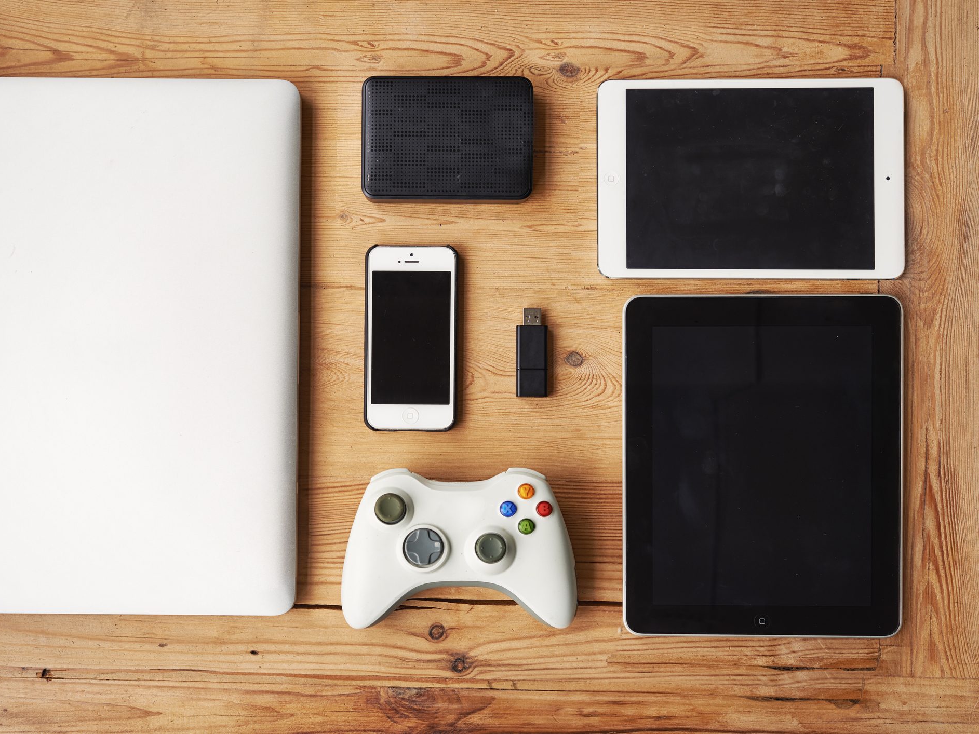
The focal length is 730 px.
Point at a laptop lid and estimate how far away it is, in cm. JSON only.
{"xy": [107, 347], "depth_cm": 49.8}
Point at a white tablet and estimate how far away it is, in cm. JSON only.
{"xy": [749, 178], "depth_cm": 50.0}
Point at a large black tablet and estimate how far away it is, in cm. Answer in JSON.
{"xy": [762, 464], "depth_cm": 49.4}
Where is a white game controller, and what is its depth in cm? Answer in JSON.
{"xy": [457, 544], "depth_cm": 48.7}
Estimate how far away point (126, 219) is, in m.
0.498
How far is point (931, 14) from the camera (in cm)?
52.2
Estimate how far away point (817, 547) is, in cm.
49.5
